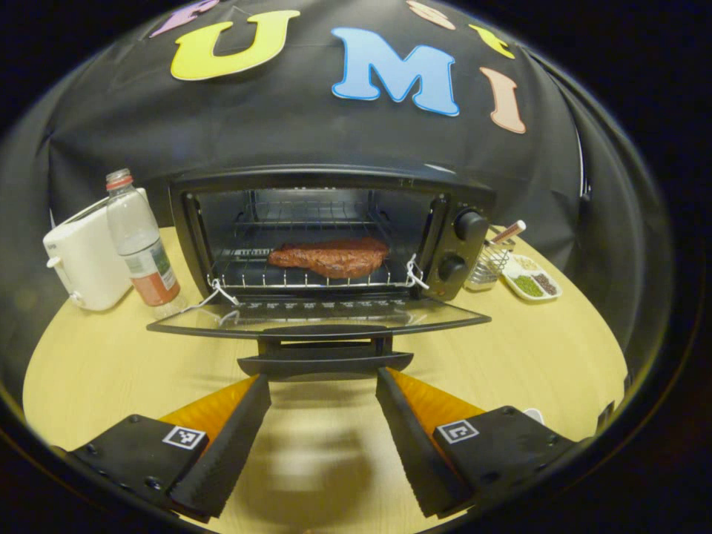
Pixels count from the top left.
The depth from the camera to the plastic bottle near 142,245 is 188 mm.
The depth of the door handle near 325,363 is 130 mm.
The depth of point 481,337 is 293 mm.
